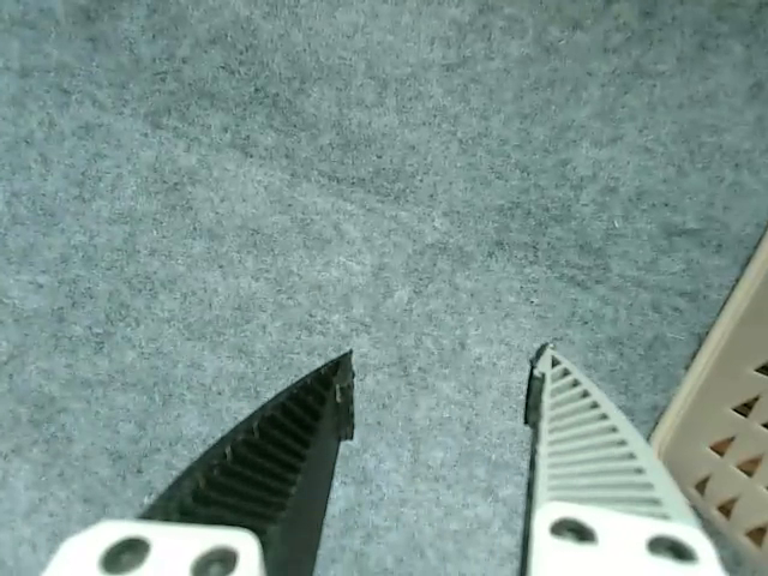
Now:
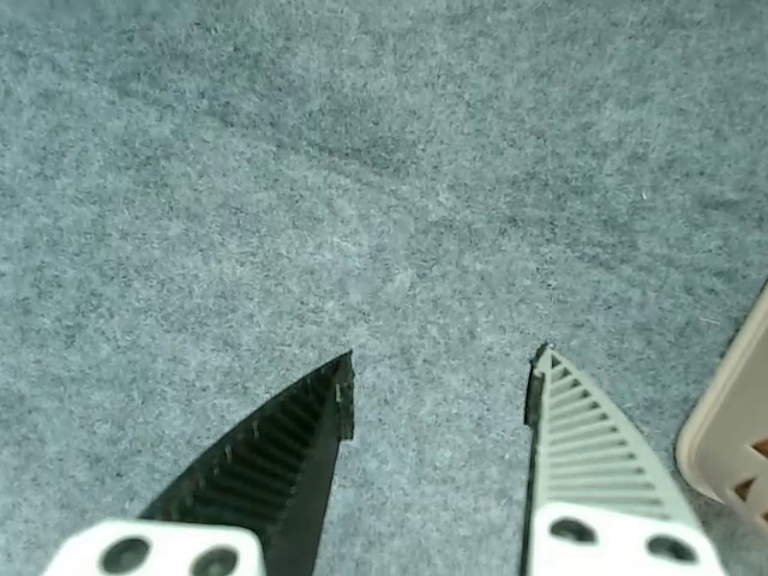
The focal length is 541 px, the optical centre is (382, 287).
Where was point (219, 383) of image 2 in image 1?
[233, 387]
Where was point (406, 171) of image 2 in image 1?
[405, 198]
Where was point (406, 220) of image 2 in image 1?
[405, 242]
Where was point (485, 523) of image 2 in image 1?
[473, 519]
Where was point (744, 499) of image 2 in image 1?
[702, 494]
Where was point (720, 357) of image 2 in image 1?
[685, 368]
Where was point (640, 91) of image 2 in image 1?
[611, 132]
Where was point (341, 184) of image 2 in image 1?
[347, 209]
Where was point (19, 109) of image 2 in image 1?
[62, 139]
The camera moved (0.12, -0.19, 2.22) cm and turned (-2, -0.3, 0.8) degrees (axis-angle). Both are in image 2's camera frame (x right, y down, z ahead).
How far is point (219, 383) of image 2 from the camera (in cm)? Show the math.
Match in image 1: (233, 387)
Lens distortion: small
With the camera's turn undone = (233, 387) rotated by (2, 0.3, -0.8) degrees = (238, 369)
Shift in x = 238 - 219 = 19 px
Pixels from centre = 238 - 382 = -144 px
Depth = (focal length * move right - pixels from centre * move ahead) / shift = (541 * 0.12 - (-144) * 2.22) / 19 = (64.92 - (-319.68)) / 19 = 384.6 / 19 = 20.2 cm
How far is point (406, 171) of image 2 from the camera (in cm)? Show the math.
Match in image 1: (405, 198)
Lens distortion: small
With the camera's turn undone = (405, 198) rotated by (2, 0.3, -0.8) degrees = (407, 178)
Shift in y = 178 - 171 = 7 px, too small to triangulate
Depth ~ 18.7 cm
